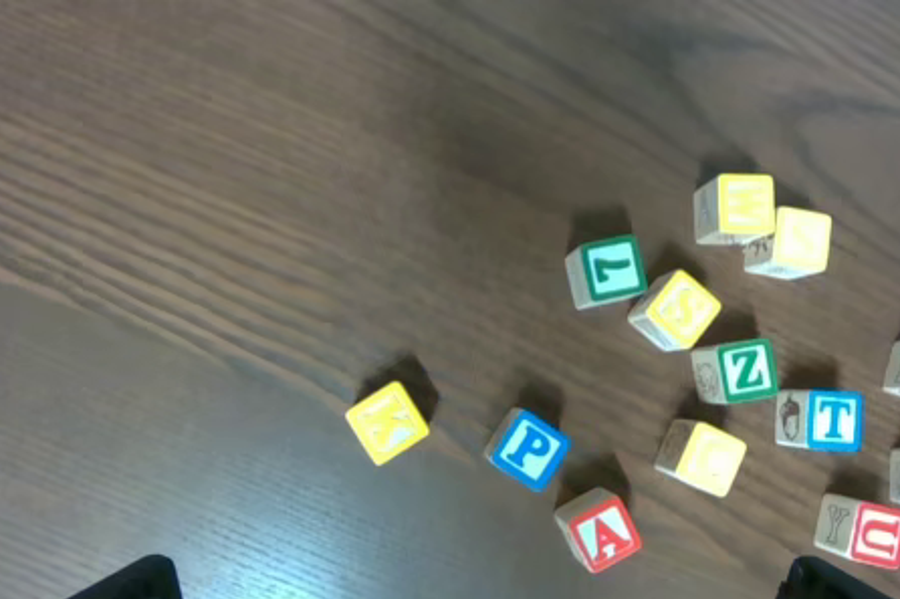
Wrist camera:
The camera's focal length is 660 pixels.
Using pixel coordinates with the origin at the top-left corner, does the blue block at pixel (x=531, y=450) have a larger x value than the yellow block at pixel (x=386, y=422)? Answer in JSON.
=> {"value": "yes"}
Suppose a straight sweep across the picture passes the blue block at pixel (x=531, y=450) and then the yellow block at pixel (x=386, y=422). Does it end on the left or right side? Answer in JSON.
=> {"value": "left"}
